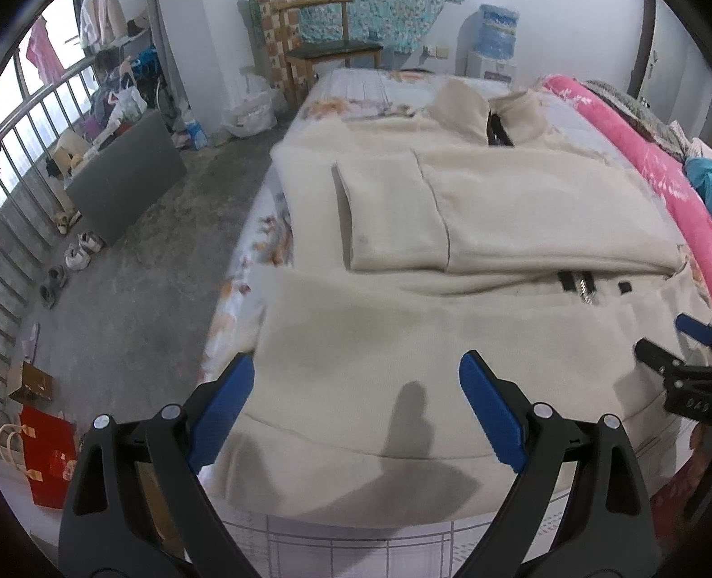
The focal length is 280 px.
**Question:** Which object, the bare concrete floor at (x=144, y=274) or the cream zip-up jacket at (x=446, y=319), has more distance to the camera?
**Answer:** bare concrete floor

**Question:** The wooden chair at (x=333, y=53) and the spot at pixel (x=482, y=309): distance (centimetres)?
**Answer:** 126.5

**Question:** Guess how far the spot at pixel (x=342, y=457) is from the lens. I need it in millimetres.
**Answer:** 125

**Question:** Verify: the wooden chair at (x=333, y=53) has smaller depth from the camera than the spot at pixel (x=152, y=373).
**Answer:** No

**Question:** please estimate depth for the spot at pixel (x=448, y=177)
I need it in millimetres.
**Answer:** 205

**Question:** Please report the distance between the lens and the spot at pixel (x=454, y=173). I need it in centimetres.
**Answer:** 21.2

